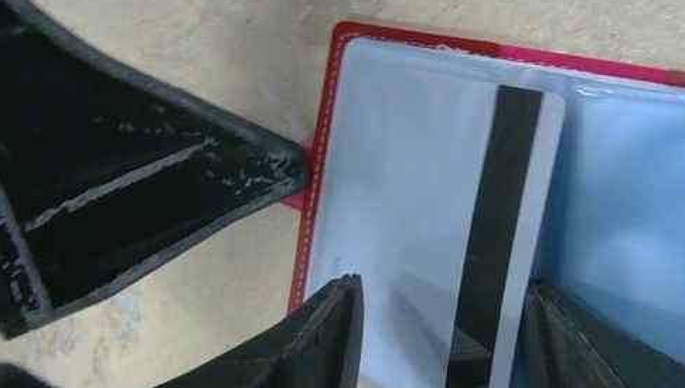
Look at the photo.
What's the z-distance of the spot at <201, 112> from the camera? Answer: 166 millimeters.
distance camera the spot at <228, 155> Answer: 174 millimeters.
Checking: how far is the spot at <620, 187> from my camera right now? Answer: 126 millimeters.
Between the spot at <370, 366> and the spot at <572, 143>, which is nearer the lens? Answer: The spot at <572, 143>.
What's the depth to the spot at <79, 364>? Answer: 306 millimeters.
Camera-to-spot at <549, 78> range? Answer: 137 millimeters.
